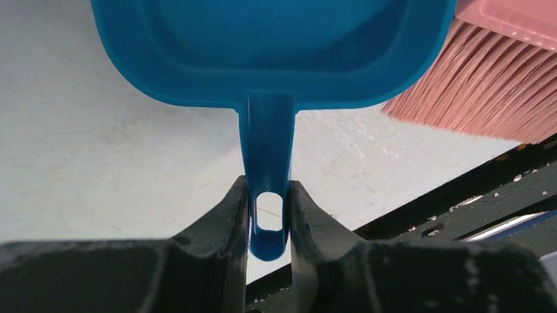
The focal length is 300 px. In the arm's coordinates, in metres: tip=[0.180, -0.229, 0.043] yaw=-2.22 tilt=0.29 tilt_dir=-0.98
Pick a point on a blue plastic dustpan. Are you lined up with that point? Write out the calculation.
Blue plastic dustpan: at (271, 43)
Spot straight below the gripper: (267, 144)
Offset right in the image ≈ 0.001 m
Offset up in the image ≈ 0.063 m
Image right, in the arm's axes = (cos(yaw), sin(yaw)) = (cos(-2.22), sin(-2.22)) = (-0.605, -0.797)
Image up, in the arm's axes = (-sin(yaw), cos(yaw)) = (0.797, -0.605)
Move = offset right * image right + offset up * image up = 0.001 * (-0.605, -0.797) + 0.063 * (0.797, -0.605) = (0.050, -0.039) m
New position = tip + move = (0.180, -0.229) + (0.050, -0.039) = (0.230, -0.268) m
Distance to move = sqrt(0.050^2 + (-0.039)^2) = 0.063 m
Lined up (within 0.02 m)? 0.063 >= 0.02, so no
